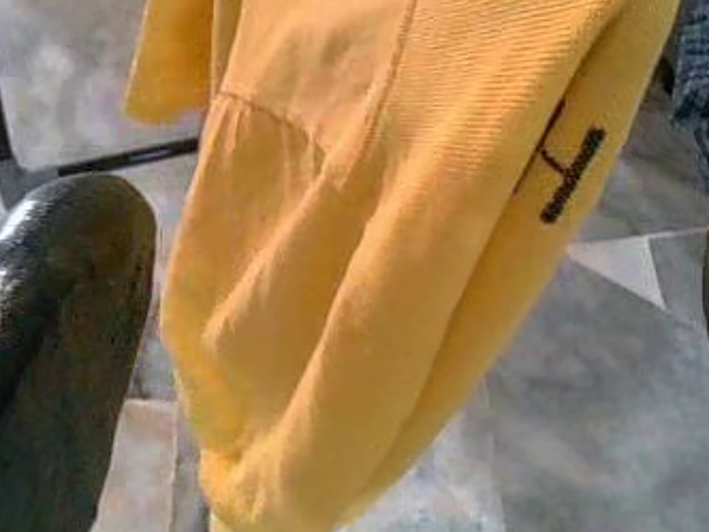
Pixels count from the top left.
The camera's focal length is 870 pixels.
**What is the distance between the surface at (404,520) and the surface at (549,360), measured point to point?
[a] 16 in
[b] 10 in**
b

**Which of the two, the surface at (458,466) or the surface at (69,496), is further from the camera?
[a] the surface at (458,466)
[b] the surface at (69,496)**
a

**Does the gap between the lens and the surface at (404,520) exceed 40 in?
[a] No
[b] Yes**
a

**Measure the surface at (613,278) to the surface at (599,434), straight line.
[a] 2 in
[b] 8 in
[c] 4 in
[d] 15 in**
b

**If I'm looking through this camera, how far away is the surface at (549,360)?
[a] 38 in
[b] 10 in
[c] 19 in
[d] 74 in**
a

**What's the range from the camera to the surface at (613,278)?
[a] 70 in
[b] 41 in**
b

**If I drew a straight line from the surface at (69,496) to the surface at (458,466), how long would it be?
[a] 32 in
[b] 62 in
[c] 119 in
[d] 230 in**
a

